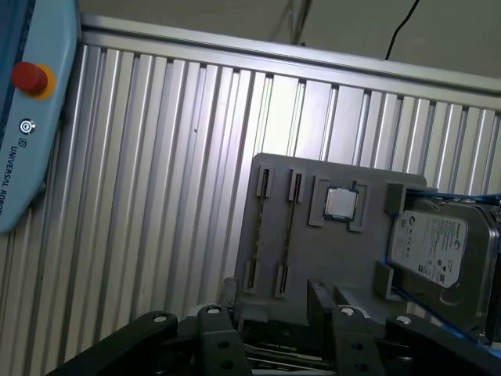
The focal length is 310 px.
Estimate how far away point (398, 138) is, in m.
0.367
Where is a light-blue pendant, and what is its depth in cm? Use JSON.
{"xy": [23, 117], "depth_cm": 32.8}
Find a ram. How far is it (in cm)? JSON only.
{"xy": [289, 230], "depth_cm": 36.0}
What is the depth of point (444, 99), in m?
0.365
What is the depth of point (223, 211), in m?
0.369
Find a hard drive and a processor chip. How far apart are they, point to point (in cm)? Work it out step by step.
Hard drive: at (438, 247), depth ≈ 27.3 cm
Processor chip: at (340, 202), depth ≈ 35.1 cm
Gap in the image plane ≈ 7.5 cm
Depth gap = 35.1 - 27.3 = 7.8 cm
Total distance = sqrt(gap in the image plane^2 + depth gap^2) = sqrt(7.5^2 + 7.8^2) = 10.8 cm
